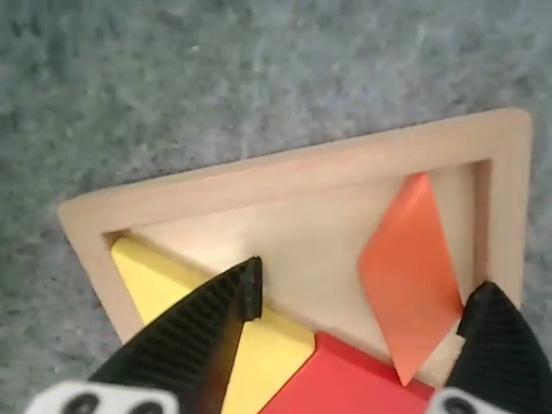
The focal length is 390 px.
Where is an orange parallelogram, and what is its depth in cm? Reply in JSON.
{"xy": [412, 266], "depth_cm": 13.0}
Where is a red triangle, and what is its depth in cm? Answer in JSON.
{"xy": [346, 380], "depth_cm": 15.3}
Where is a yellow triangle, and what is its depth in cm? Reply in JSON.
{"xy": [152, 285], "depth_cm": 13.1}
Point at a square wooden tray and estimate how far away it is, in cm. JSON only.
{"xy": [285, 177], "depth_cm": 11.8}
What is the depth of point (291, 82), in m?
0.11
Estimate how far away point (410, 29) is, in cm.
10.4
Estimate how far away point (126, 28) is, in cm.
10.5
